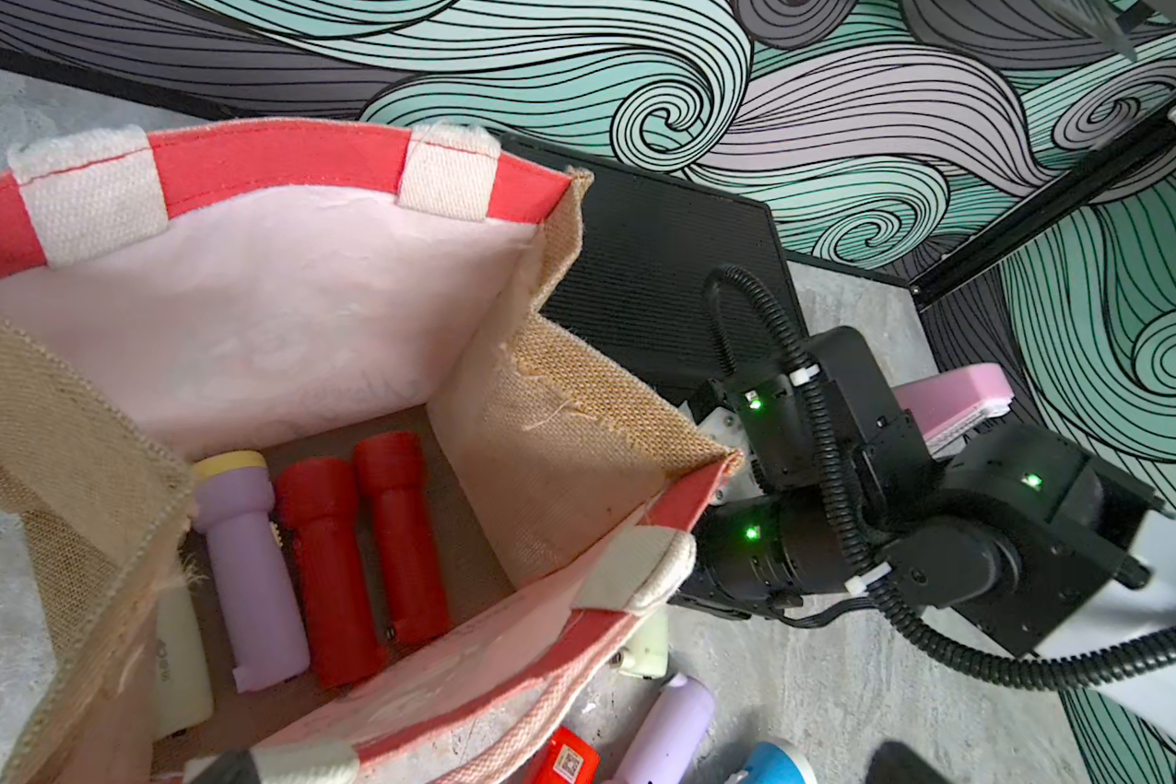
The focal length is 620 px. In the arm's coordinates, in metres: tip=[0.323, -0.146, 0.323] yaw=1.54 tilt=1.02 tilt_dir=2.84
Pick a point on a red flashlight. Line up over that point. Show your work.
Red flashlight: at (319, 496)
Where the gripper would land: (341, 767)
Error right in the picture ≈ -0.037 m
Error up in the picture ≈ 0.131 m
Picture right, in the arm's axes = (cos(yaw), sin(yaw)) = (cos(1.54), sin(1.54)) = (0.031, 1.000)
Picture up, in the arm's axes = (-sin(yaw), cos(yaw)) = (-1.000, 0.031)
Move = error right × picture right + error up × picture up = -0.037 × (0.031, 1.000) + 0.131 × (-1.000, 0.031) = (-0.132, -0.033) m
Target = tip + move = (0.323, -0.146) + (-0.132, -0.033) = (0.191, -0.179) m
Distance to move = √((-0.132)² + (-0.033)²) = 0.136 m
Lined up to begin with (within 0.02 m)? 0.136 ≥ 0.02, so no
